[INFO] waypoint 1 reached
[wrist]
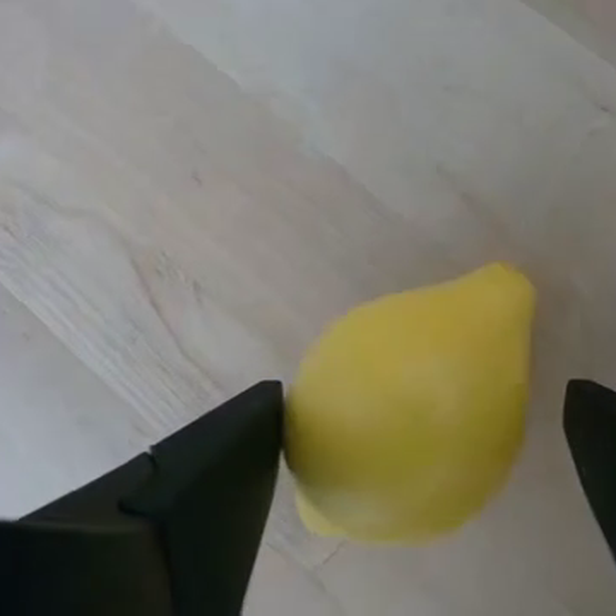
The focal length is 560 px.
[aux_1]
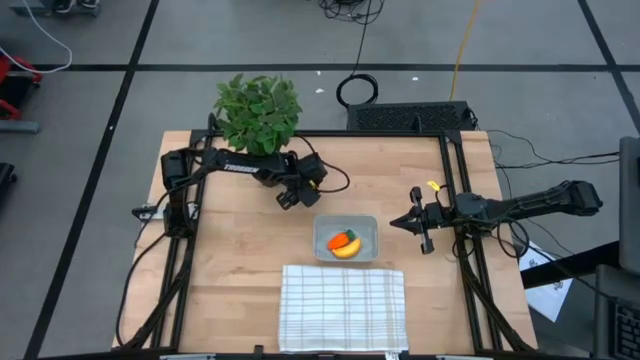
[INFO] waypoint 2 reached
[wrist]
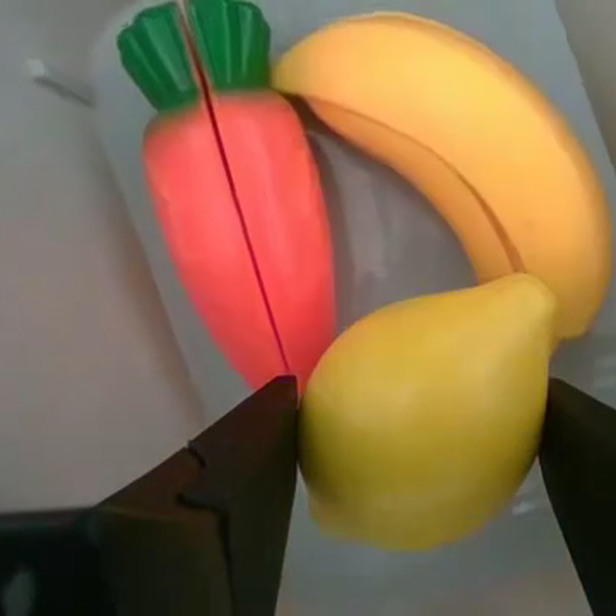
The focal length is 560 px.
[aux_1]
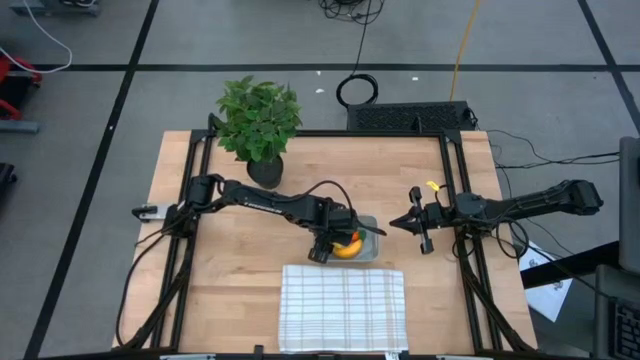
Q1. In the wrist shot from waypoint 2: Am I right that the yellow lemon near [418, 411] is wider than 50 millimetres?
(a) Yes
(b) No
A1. (b)

